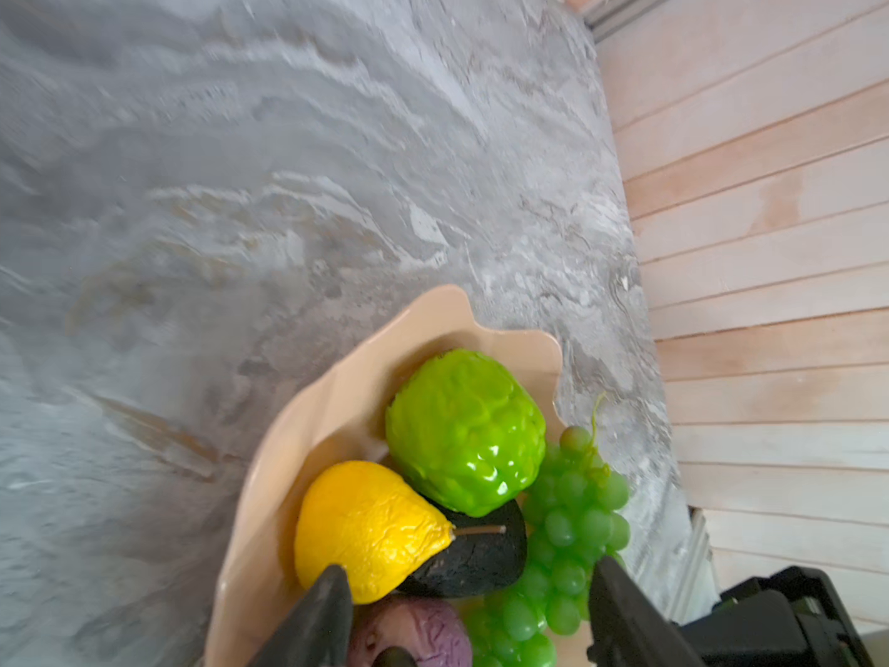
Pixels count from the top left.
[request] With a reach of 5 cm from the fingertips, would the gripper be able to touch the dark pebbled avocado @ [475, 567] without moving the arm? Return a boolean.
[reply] False
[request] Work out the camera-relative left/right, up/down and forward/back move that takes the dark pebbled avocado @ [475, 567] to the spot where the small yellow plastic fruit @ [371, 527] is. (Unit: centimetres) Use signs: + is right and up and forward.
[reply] [-3.9, 4.0, -5.3]
